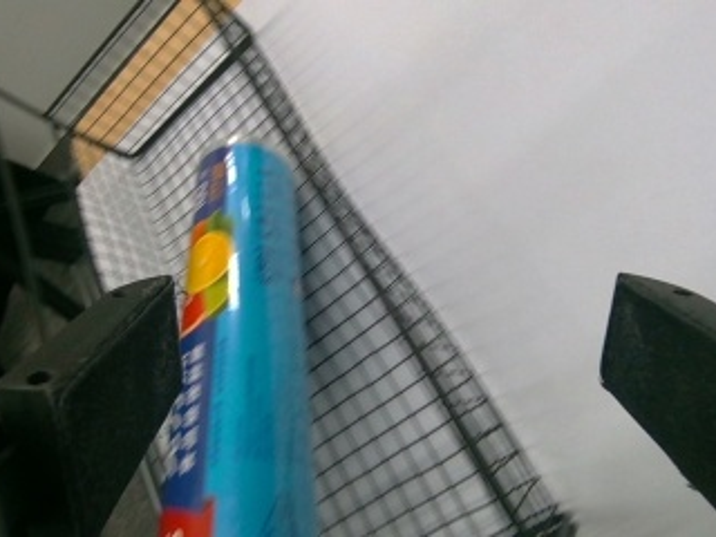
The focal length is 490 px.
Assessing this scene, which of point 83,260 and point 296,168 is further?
point 83,260

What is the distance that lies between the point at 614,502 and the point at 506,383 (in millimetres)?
63

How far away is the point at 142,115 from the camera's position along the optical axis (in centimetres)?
38.5

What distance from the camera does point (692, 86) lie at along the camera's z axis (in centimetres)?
22.6

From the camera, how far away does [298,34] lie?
342 millimetres

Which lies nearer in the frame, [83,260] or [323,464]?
[323,464]

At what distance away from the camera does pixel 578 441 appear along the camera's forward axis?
218mm

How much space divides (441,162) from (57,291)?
4.052ft

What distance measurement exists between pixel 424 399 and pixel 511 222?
0.10m

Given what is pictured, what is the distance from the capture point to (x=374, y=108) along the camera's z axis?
0.988ft

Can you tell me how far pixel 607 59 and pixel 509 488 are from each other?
8.40 inches

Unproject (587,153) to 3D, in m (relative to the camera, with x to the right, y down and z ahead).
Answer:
(0.112, -0.056, 0.241)

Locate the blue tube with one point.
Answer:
(245, 336)

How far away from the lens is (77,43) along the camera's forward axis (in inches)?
41.00

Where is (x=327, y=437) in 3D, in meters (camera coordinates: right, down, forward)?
(-0.017, 0.094, 0.269)

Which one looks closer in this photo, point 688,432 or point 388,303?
point 688,432

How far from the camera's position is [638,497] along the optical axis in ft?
0.67

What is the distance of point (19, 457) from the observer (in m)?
0.06
